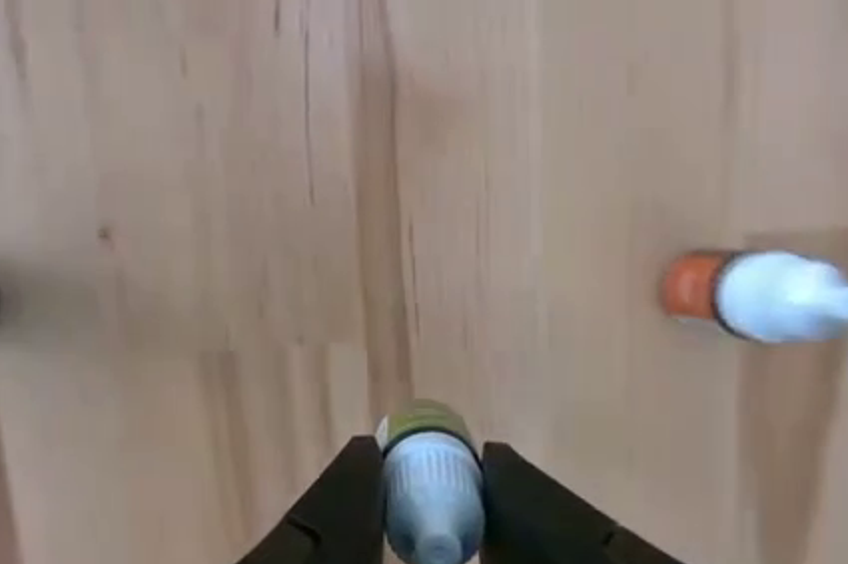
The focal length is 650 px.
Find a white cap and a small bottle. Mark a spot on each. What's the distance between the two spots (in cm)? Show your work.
White cap: pixel (429, 465), depth ≈ 9.4 cm
Small bottle: pixel (775, 297), depth ≈ 11.9 cm
Offset across the image ≈ 7.1 cm
Depth offset = 11.9 - 9.4 = 2.5 cm
Straight-line distance = √(offset across the image² + depth offset²) = √(7.1² + 2.5²) = 7.5 cm
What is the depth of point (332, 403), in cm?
15.6
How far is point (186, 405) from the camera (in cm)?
15.4
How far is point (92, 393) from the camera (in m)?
0.152
